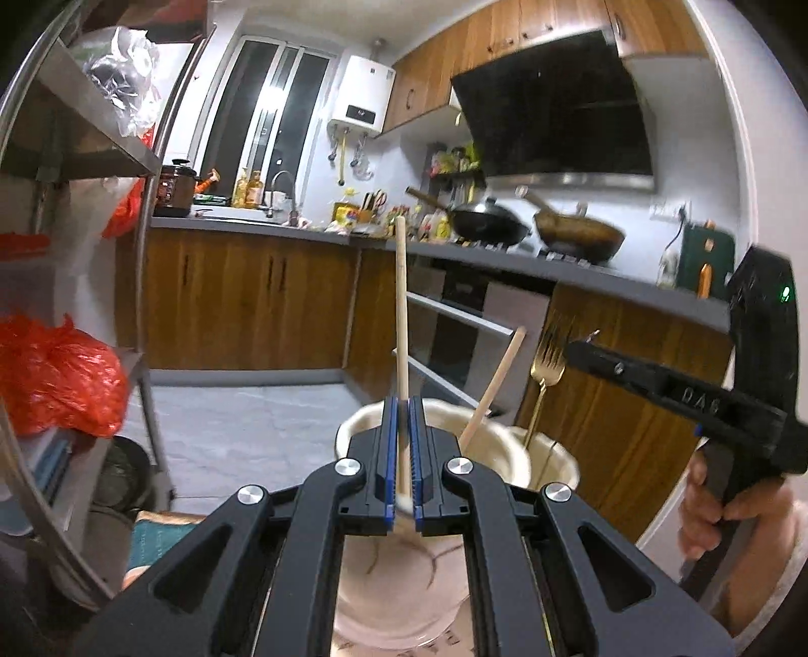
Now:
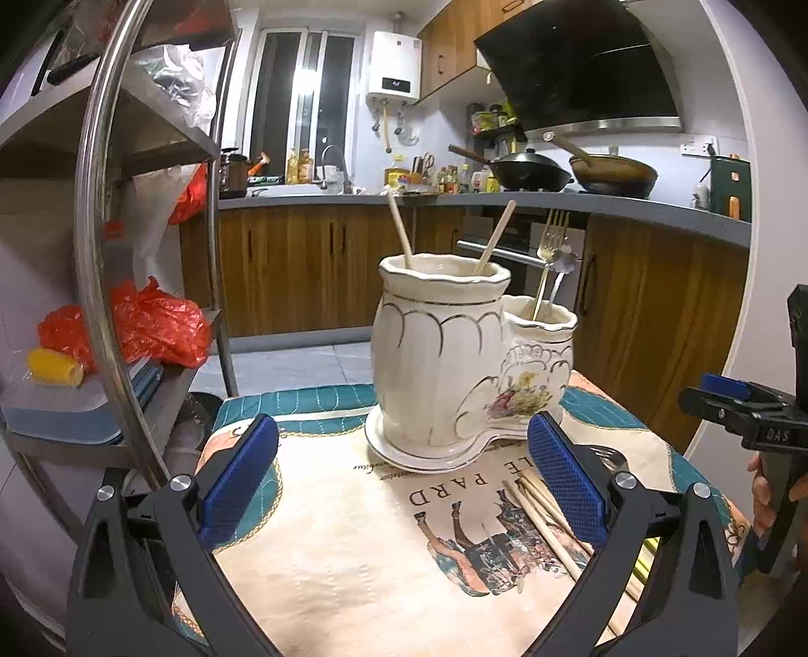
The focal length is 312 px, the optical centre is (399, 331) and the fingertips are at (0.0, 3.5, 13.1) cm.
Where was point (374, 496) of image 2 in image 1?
out of view
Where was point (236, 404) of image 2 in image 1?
[152, 534]
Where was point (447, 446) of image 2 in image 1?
[409, 621]
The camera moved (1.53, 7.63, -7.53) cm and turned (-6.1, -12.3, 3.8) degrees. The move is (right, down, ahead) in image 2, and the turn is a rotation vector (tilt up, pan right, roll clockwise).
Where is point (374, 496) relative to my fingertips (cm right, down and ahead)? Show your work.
In image 1: out of view, so can't triangulate
Depth ≈ 19.9 cm
Right of the camera ≈ -1.8 cm
Down from the camera ≈ 11.7 cm
Offset = (right, down, depth) - fingertips = (-1.8, 11.7, 19.9) - (0.0, 3.5, 13.1) = (-1.8, 8.2, 6.8) cm
Between the fingers? no
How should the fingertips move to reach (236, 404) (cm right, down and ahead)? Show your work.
In image 1: (152, 534)
Lens distortion: too large to triangulate
Depth ≈ 26.6 cm
Right of the camera ≈ -15.8 cm
Down from the camera ≈ 7.1 cm
Offset = (right, down, depth) - fingertips = (-15.8, 7.1, 26.6) - (0.0, 3.5, 13.1) = (-15.8, 3.6, 13.5) cm
Between the fingers? no
